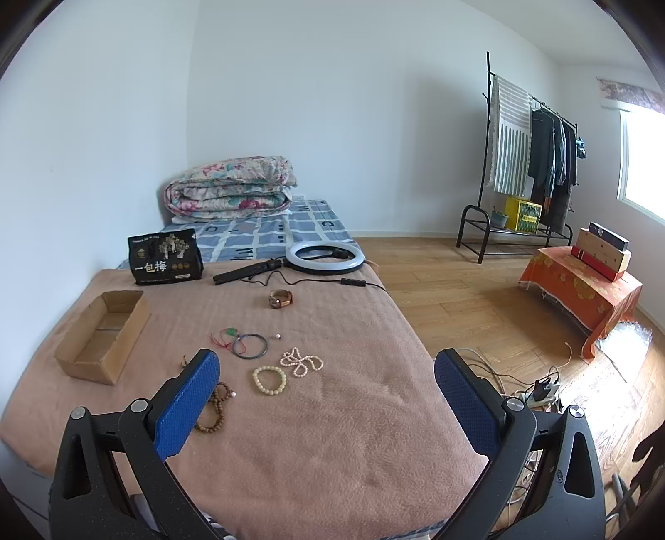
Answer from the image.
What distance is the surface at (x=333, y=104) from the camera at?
Approximately 149.7 centimeters.
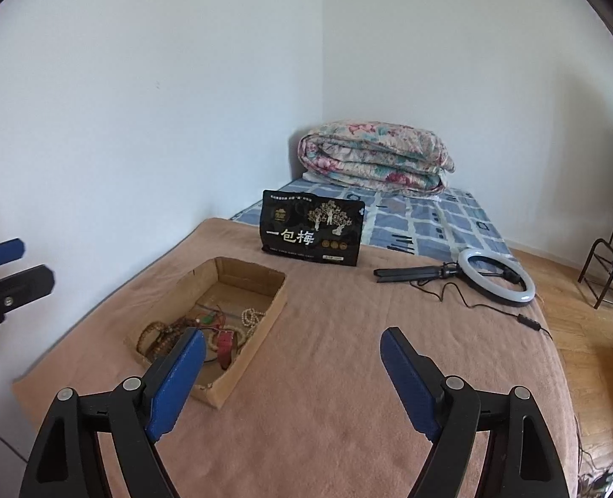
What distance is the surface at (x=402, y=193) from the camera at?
Approximately 114.6 centimeters.
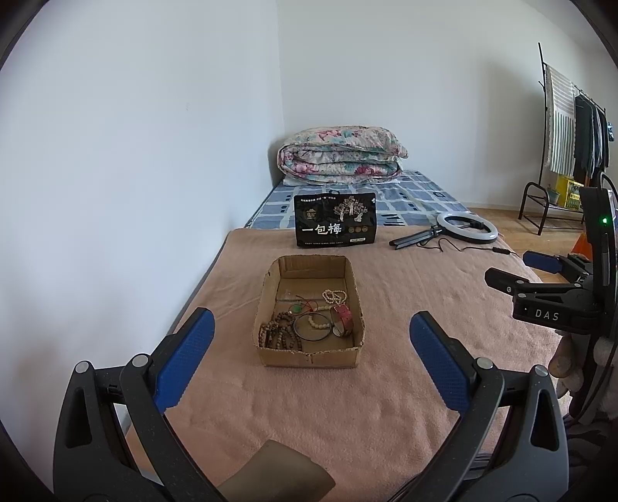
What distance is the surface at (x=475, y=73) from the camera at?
Approximately 119.7 centimeters.
